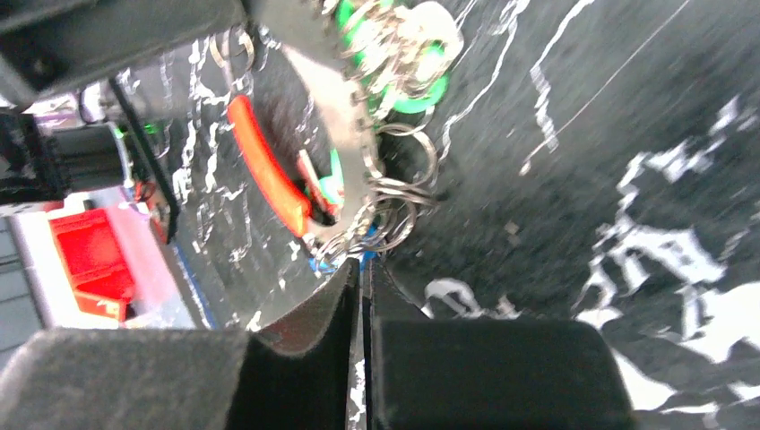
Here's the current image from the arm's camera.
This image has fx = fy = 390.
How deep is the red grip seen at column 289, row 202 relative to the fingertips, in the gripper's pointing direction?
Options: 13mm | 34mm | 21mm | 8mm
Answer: 34mm
